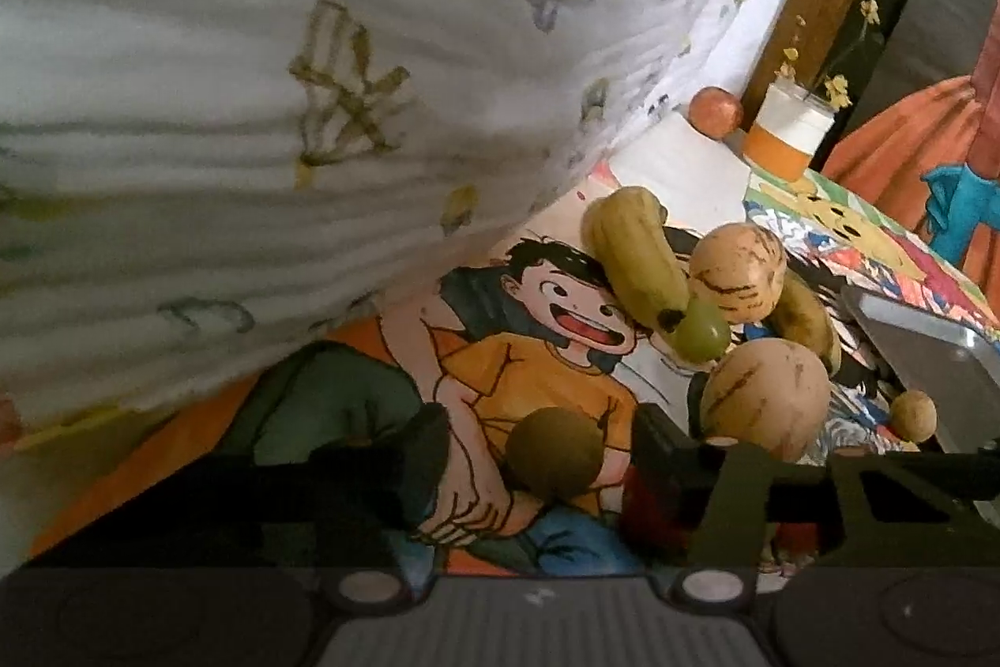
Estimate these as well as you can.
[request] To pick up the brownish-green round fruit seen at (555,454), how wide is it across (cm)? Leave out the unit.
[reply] 2.9
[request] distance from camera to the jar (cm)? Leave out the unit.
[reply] 58.3
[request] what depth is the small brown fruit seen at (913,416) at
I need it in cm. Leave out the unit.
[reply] 25.6
